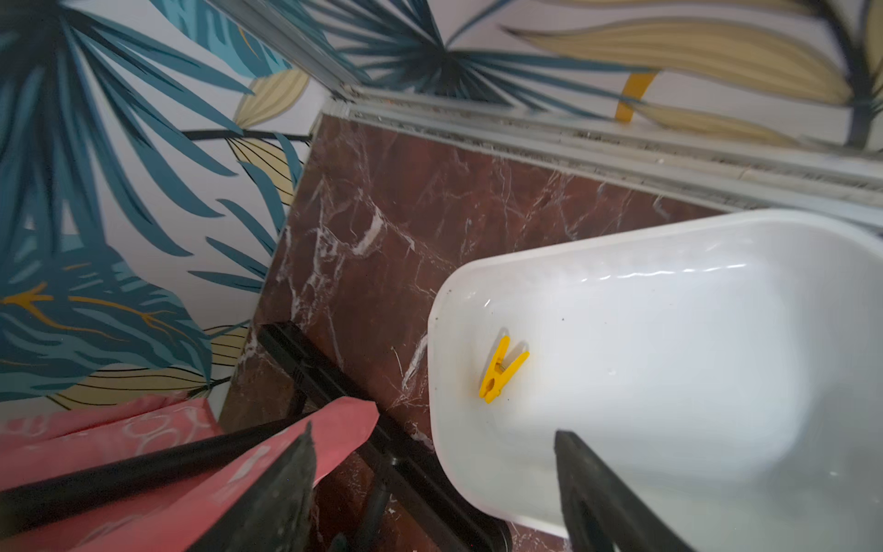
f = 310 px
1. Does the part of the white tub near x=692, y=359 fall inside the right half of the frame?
yes
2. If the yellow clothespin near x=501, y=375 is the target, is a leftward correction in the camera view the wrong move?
yes
